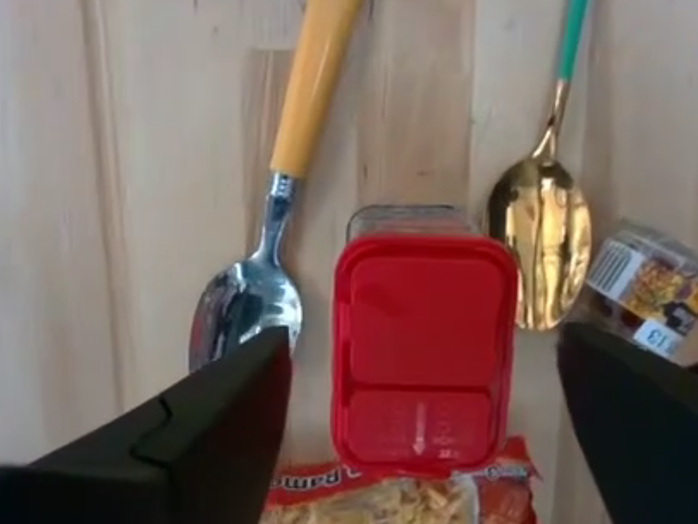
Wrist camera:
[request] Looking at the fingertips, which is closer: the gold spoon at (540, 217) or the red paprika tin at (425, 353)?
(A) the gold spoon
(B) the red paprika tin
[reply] B
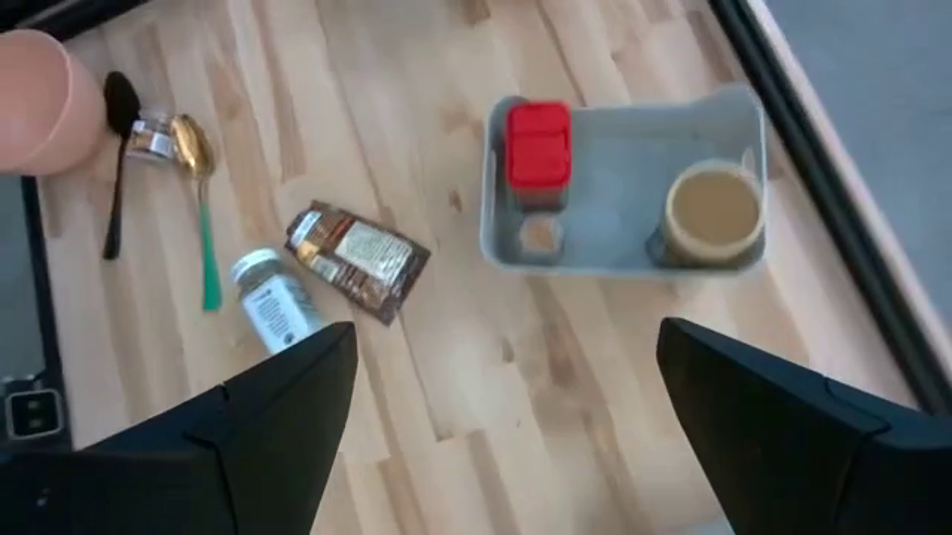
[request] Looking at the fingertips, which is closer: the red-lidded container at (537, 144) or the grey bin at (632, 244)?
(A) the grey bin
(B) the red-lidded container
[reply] B
